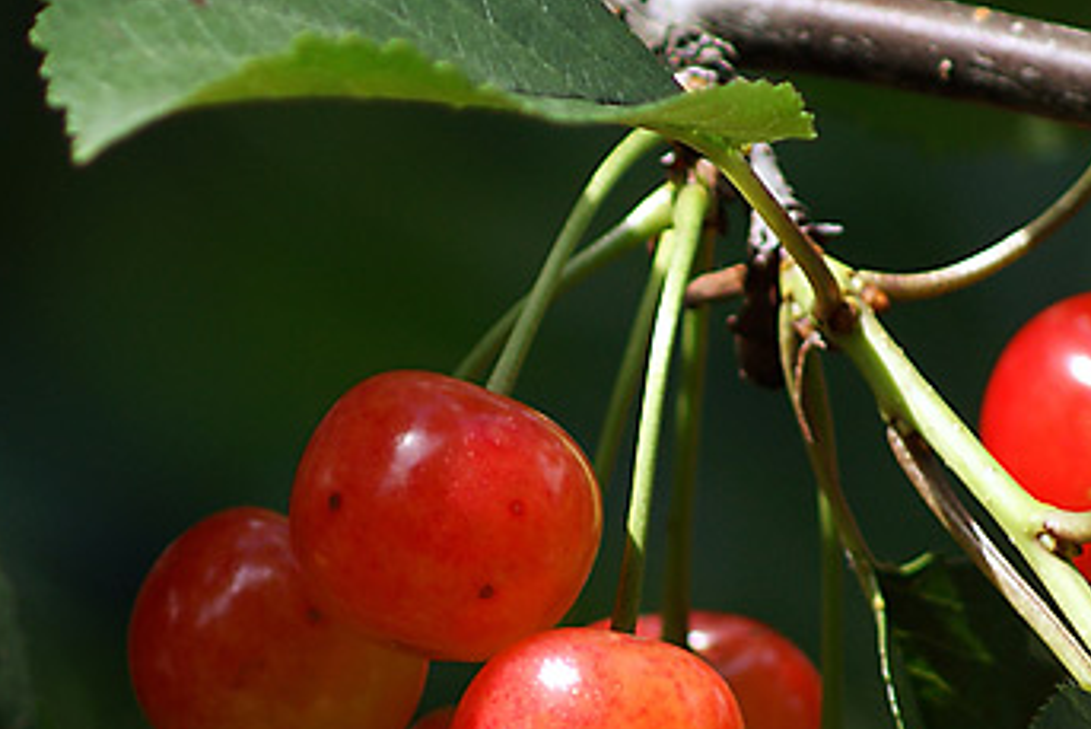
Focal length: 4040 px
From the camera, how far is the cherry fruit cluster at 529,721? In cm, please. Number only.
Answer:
25.4
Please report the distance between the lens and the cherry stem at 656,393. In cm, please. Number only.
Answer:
27.2
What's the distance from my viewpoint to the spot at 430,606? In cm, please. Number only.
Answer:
25.8
